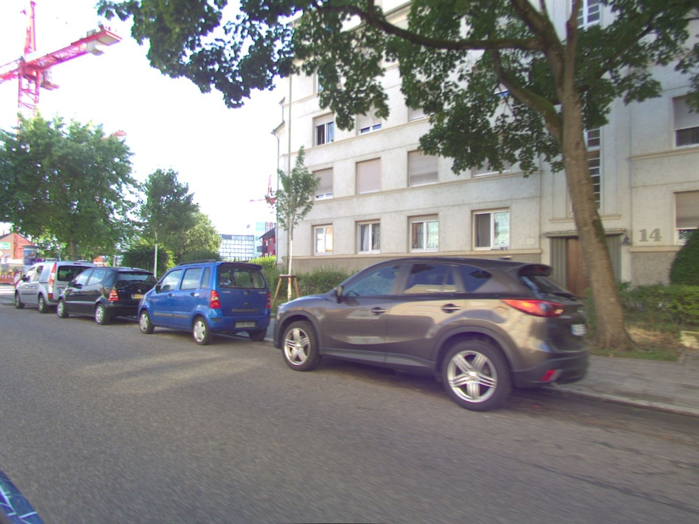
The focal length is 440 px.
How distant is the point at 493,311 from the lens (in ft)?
15.1

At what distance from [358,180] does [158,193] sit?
31.9 ft

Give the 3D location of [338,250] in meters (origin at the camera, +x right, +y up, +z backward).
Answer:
(-0.57, 0.56, -23.20)

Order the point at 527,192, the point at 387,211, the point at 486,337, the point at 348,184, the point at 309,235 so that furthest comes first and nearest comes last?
the point at 309,235
the point at 348,184
the point at 387,211
the point at 527,192
the point at 486,337

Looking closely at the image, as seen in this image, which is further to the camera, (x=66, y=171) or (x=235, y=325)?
(x=66, y=171)

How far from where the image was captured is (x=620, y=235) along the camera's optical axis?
15.2 metres

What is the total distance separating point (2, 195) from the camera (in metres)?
22.9

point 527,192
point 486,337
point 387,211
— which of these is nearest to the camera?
point 486,337

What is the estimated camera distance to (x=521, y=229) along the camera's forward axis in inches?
679

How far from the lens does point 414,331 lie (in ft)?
16.7

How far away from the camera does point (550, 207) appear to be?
54.7ft

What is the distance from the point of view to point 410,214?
20407 millimetres

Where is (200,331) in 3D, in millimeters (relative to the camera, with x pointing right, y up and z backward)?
(-2922, -1330, -8473)

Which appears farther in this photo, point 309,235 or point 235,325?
point 309,235

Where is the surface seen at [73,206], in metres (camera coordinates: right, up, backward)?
(-16.26, 3.17, -25.23)

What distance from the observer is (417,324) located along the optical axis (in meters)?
5.11

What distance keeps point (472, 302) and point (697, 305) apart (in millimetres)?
6310

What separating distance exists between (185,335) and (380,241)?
13827mm

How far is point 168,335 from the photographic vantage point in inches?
361

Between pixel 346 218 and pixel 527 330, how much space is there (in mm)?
18876

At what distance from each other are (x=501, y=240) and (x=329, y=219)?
366 inches

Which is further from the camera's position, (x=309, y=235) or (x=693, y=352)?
(x=309, y=235)

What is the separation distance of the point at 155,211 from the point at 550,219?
51.9ft
